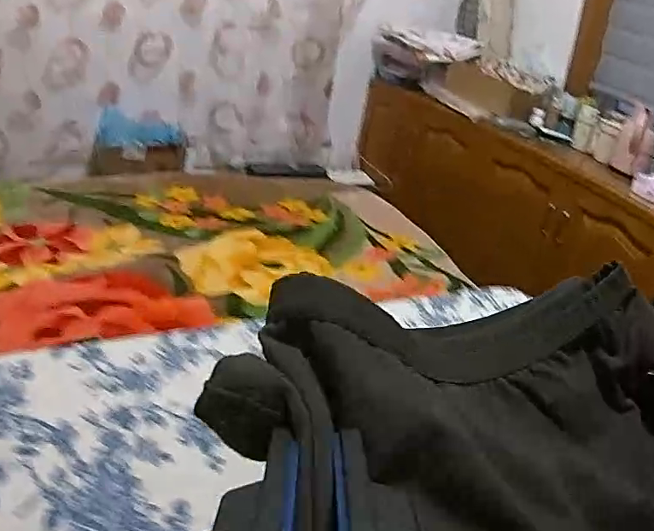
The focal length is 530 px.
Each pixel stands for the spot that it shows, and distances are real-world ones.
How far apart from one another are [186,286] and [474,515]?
873 millimetres

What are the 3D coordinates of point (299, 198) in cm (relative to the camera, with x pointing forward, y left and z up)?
(142.3, 7.5, 18.3)

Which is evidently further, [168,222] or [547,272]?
[547,272]

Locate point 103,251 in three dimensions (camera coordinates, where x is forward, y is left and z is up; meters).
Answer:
(1.004, 0.453, 0.035)

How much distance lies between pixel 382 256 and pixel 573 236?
0.64m

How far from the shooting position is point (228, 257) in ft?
3.52

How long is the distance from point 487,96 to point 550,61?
0.40m

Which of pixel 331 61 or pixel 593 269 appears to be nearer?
pixel 593 269

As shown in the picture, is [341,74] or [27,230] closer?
[27,230]

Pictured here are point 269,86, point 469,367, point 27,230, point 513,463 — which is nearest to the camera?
point 513,463

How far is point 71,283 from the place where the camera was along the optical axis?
88.8 centimetres

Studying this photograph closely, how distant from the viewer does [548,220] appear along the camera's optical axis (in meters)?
1.49

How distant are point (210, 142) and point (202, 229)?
0.97 metres

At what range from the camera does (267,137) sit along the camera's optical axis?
83.53 inches

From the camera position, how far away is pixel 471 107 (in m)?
1.79

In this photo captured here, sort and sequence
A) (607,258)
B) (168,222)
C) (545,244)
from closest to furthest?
(168,222)
(607,258)
(545,244)

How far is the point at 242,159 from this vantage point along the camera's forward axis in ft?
6.96

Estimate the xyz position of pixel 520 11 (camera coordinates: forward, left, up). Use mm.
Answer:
(1936, -812, 1089)

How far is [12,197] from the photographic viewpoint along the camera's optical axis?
111.7 cm

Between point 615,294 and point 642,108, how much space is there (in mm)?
1538

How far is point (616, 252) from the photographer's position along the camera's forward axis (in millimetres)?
1291

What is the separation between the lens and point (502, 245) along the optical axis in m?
1.67

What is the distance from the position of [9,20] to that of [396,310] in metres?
1.78
